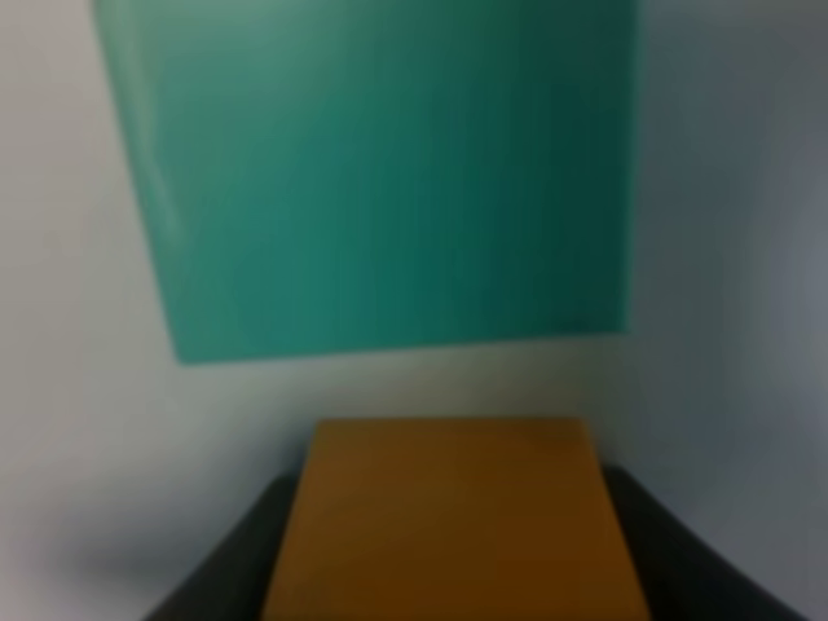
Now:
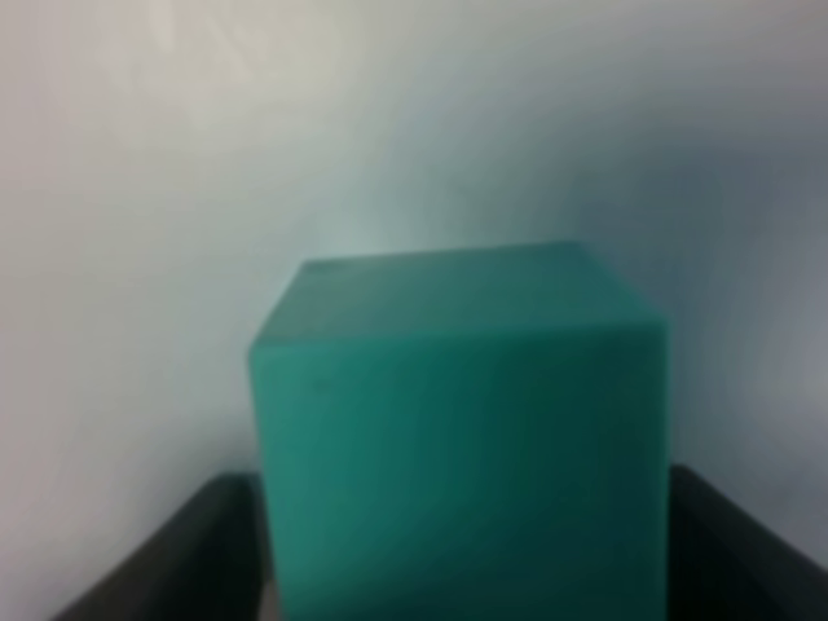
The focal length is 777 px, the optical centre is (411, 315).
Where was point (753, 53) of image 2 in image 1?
out of view
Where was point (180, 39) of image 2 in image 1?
out of view
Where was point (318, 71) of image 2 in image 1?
out of view
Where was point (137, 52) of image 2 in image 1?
out of view
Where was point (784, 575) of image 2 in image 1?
on the gripper
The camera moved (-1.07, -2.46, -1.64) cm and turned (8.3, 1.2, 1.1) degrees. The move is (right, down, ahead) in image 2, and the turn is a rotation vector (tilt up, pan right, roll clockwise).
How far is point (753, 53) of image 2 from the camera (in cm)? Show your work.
In image 1: out of view, so can't triangulate
Depth ≈ 10.4 cm
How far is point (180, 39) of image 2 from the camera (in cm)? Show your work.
In image 1: out of view, so can't triangulate
Depth ≈ 9.9 cm
